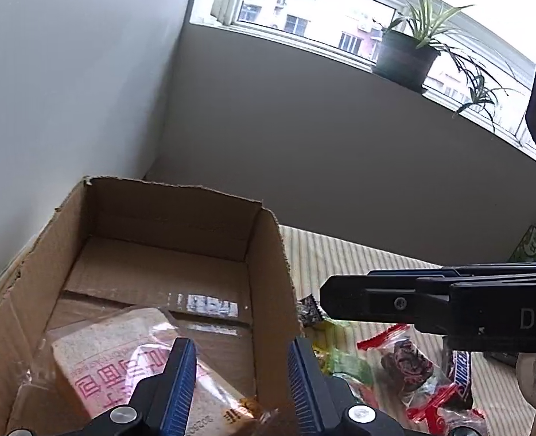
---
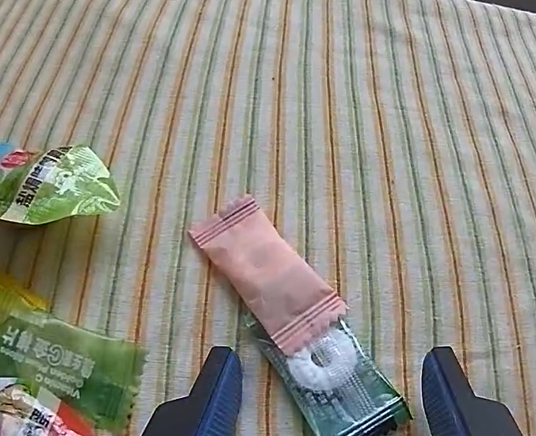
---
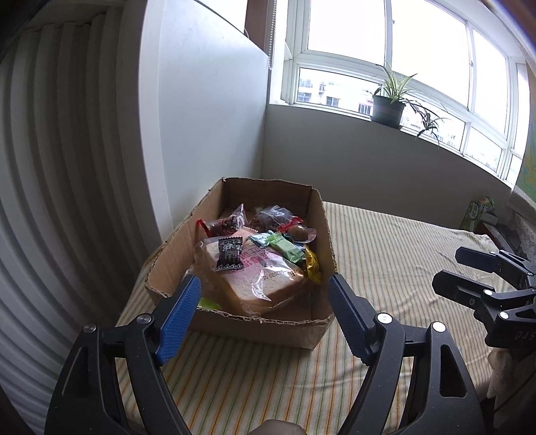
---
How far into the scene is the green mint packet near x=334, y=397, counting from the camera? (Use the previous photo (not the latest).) 11.7 cm
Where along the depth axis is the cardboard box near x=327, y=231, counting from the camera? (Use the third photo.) 23.6 cm
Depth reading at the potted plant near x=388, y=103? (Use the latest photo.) 59.3 cm
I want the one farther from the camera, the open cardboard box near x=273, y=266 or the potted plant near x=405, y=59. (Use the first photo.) the potted plant
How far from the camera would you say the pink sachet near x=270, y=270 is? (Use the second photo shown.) 13.6 cm
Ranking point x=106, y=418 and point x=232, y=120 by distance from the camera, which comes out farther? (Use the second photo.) point x=232, y=120
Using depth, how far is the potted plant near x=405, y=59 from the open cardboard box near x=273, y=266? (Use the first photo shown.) 66.6 cm
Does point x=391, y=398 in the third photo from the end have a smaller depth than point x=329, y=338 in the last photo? no
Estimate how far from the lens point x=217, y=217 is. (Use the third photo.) 33.6 cm
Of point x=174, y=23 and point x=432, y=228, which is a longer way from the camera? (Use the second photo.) point x=174, y=23
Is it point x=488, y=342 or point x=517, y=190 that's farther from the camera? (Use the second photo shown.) point x=517, y=190
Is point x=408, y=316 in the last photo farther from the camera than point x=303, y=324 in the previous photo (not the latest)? yes
